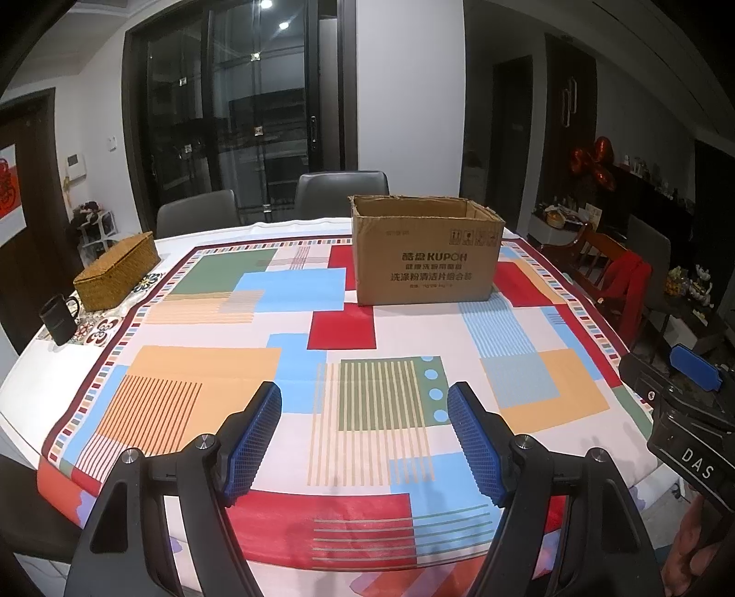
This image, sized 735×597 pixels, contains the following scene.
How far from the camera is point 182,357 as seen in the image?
36.6cm

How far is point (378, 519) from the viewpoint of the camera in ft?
0.669

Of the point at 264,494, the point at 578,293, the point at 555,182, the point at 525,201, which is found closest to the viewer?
the point at 264,494

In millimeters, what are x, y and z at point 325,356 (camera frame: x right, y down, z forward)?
(-51, 59, 374)

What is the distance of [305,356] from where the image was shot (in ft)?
1.229

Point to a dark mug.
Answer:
[59, 318]

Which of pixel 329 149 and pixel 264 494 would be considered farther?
pixel 329 149

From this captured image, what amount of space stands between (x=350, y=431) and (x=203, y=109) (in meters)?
1.924

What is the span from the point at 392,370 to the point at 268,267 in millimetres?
377

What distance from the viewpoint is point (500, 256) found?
2.060ft

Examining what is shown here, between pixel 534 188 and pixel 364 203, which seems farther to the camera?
pixel 534 188

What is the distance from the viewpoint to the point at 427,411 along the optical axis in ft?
0.993

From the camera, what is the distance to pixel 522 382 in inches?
12.81

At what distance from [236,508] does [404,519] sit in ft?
0.519

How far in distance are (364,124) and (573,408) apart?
1.515 metres

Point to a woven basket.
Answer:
(117, 269)

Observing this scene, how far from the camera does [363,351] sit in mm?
383

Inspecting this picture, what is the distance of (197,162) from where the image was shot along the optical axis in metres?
1.430

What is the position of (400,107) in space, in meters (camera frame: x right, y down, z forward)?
(0.194, -1.087, 1.202)

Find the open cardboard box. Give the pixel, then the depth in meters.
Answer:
(424, 250), 0.403 meters

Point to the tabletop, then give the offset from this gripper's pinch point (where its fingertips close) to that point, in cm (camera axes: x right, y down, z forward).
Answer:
(542,394), offset (23.4, 7.3, 17.6)
